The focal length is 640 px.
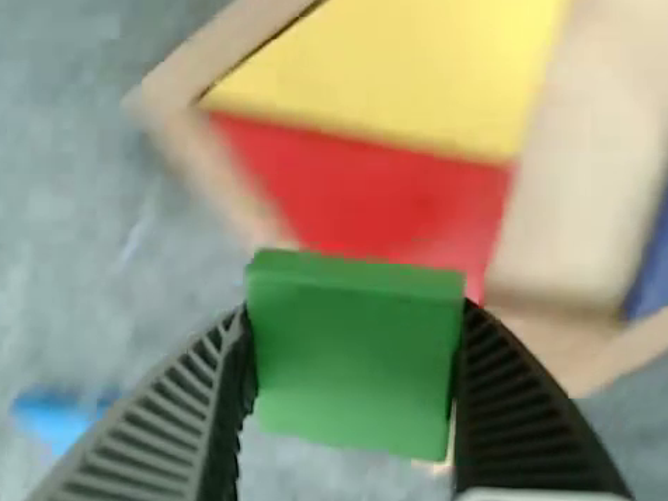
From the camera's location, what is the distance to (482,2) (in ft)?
0.407

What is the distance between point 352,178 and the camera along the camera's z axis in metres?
0.137

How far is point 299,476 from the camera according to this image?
0.182 meters

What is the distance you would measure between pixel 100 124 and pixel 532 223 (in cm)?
10.3

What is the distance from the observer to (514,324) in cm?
15.7

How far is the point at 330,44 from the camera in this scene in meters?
0.125

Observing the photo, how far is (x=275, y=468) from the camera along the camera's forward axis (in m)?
0.181

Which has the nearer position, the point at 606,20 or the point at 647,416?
the point at 606,20

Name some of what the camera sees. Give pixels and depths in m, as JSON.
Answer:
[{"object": "square wooden tray", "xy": [247, 23], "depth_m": 0.124}, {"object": "small blue triangle", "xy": [56, 414], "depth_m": 0.175}]

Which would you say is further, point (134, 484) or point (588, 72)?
point (588, 72)

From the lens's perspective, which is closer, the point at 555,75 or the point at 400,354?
the point at 400,354

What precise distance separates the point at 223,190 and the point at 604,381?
0.106 metres

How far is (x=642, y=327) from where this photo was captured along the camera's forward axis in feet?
0.510

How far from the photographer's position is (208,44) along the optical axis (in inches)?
4.96

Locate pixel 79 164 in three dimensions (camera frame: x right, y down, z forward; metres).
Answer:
(-0.061, -0.021, 0.152)

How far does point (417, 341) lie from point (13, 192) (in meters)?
0.109

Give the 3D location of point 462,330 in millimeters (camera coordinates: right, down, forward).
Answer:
(21, 13, 105)
